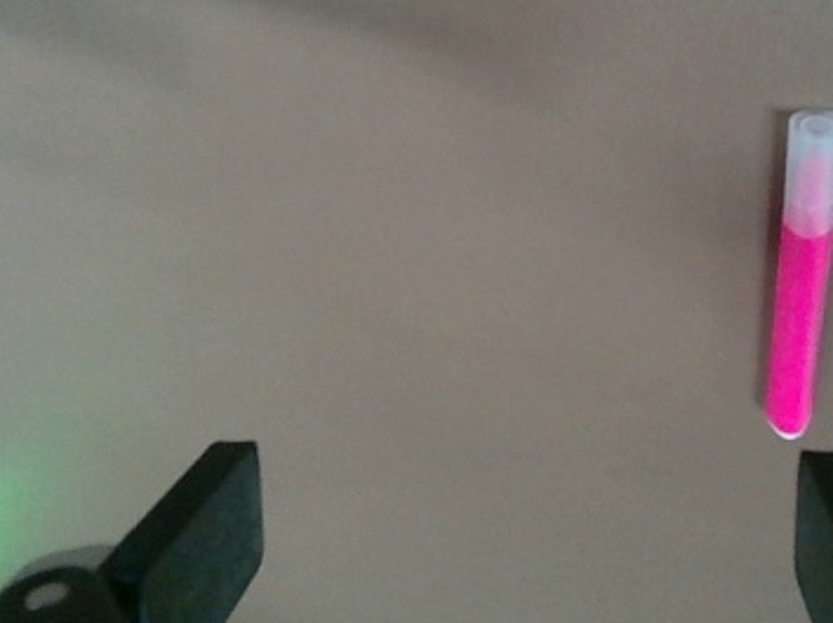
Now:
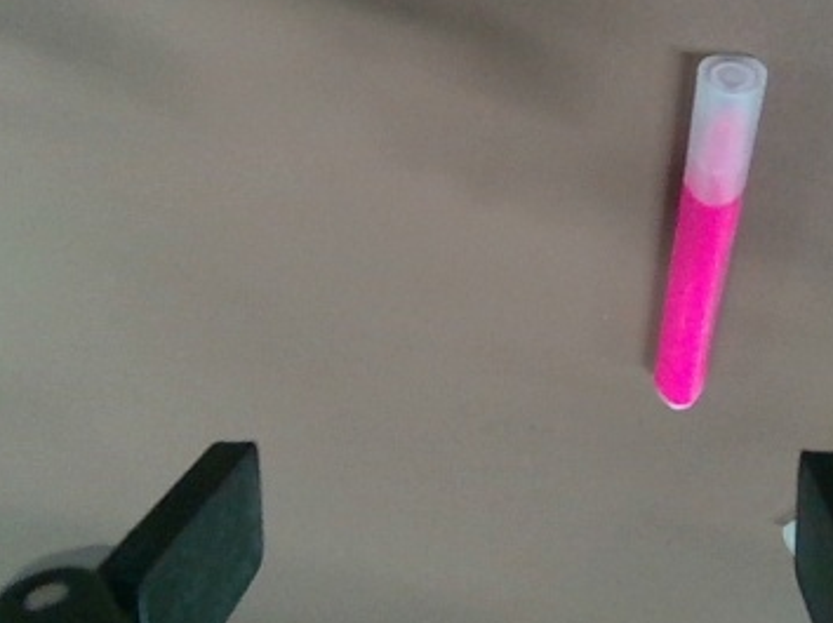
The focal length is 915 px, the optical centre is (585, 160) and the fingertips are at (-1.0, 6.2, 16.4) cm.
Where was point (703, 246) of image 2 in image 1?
[803, 279]
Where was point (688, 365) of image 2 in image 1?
[795, 395]
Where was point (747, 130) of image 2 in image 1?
out of view
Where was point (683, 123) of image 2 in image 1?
[779, 171]
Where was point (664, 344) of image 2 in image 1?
[773, 377]
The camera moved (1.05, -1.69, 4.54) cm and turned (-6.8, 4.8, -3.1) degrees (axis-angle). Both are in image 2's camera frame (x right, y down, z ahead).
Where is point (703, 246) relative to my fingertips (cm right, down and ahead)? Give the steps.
In image 1: (803, 279)
Lens distortion: small
Corrected for the turn = (803, 279) rotated by (6.8, -4.8, 3.1) degrees = (718, 178)
Parallax in y = 178 − 246 = -68 px
Pixels from centre = 178 − 160 = 18 px
Depth = (focal length × move down − pixels from centre × move ahead) / parallax = (915 × (-1.69) − 18 × 4.54) / (-68) = (-1546.35 − 81.72) / (-68) = -1628.07 / (-68) = 23.9 cm
Right of the camera = (x − centre x) × depth / focal length = (703 − 585) × 23.9 / 915 = 3.1 cm
Down from the camera = (y − centre y) × depth / focal length = (246 − 160) × 23.9 / 915 = 2.2 cm
From the fingertips = (right, down, depth) − fingertips = (3.1, 2.2, 23.9) − (-1.0, 6.2, 16.4) = (4.1, -4.0, 7.5) cm
If I closed now, would that point be between the fingertips? no
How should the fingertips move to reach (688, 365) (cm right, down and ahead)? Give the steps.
In image 1: (795, 395)
Lens distortion: small
Corrected for the turn = (795, 395) rotated by (6.8, -4.8, 3.1) degrees = (702, 288)
Parallax in y = 288 − 365 = -77 px
Pixels from centre = 288 − 160 = 128 px
Depth = (focal length × move down − pixels from centre × move ahead) / parallax = (915 × (-1.69) − 128 × 4.54) / (-77) = (-1546.35 − 581.12) / (-77) = -2127.47 / (-77) = 27.6 cm
Right of the camera = (x − centre x) × depth / focal length = (688 − 585) × 27.6 / 915 = 3.1 cm
Down from the camera = (y − centre y) × depth / focal length = (365 − 160) × 27.6 / 915 = 6.2 cm
From the fingertips = (right, down, depth) − fingertips = (3.1, 6.2, 27.6) − (-1.0, 6.2, 16.4) = (4.1, 0.0, 11.2) cm
If I closed now, would that point be between the fingertips? no
